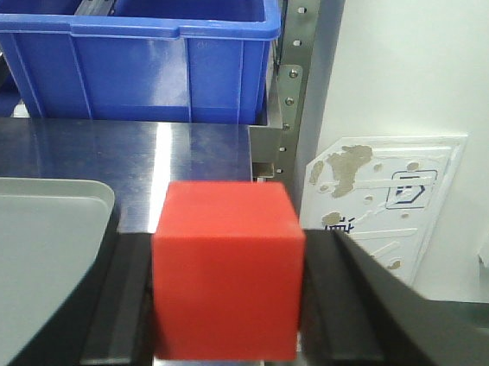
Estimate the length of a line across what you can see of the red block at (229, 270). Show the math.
Real span ≈ 3.1 cm
Edges: (153, 270), (301, 271)
Apparent span = sqrt((301 - 153)^2 + (271 - 270)^2) = 148 px
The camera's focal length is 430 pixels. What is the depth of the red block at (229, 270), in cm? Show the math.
Distance = focal length * real span / apparent span = 430 * 3.1 / 148 = 9.0 cm
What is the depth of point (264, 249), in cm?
8.8
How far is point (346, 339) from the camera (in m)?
0.07
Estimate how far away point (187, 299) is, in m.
0.09
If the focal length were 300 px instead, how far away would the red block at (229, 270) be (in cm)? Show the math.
Distance = focal length * real span / apparent span = 300 * 3.1 / 148 = 6.3 cm
